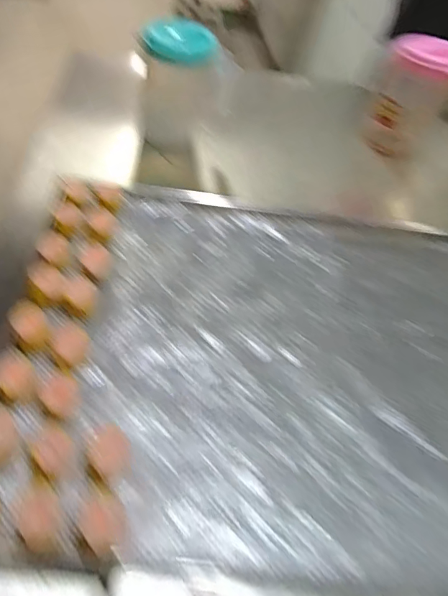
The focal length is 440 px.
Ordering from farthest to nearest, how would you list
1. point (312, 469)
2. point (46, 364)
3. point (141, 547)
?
point (312, 469)
point (46, 364)
point (141, 547)

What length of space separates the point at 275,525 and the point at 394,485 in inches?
4.63

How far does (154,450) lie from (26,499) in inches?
4.47

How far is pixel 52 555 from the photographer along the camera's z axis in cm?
36.5

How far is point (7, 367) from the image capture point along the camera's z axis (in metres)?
0.416

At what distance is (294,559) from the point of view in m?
0.423

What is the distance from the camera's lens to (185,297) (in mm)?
548

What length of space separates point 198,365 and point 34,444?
17.9 centimetres

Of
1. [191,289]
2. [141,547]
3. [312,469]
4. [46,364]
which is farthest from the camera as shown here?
[191,289]

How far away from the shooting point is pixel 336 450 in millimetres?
489

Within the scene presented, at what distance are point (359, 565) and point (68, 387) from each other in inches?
10.46

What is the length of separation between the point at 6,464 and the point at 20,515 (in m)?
0.037

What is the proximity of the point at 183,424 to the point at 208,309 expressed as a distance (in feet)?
0.440

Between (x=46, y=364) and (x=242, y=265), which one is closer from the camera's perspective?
(x=46, y=364)

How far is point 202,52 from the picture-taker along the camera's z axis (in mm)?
586

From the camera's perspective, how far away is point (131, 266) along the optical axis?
0.541 meters

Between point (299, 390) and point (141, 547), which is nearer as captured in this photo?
point (141, 547)

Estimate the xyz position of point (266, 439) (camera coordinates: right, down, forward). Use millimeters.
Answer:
(28, 118, 478)

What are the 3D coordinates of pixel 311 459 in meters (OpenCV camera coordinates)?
(0.067, 0.131, 0.477)

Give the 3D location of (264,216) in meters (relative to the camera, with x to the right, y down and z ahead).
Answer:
(0.049, -0.124, 0.636)

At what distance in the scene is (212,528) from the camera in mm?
420

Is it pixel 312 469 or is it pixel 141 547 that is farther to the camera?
pixel 312 469

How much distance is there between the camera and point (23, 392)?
0.412 meters
